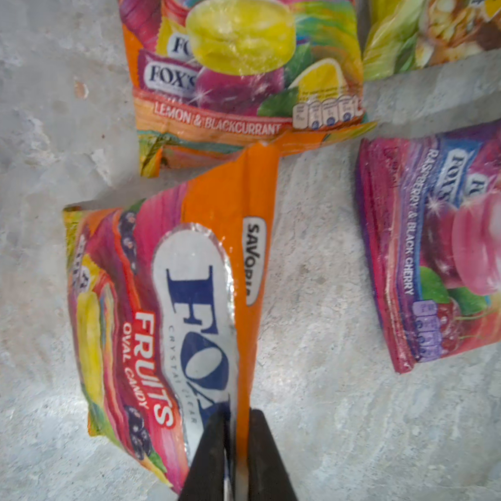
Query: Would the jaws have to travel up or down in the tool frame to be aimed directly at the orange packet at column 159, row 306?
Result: Up.
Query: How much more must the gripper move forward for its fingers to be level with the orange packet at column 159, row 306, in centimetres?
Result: 2.9cm.
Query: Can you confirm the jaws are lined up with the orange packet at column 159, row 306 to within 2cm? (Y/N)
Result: N.
